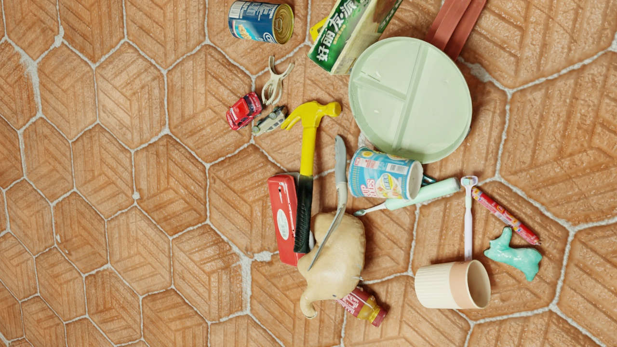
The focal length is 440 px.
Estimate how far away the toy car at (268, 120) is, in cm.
93.3
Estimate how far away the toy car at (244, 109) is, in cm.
94.5
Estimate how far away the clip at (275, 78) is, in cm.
91.3
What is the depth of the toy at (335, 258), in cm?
88.1
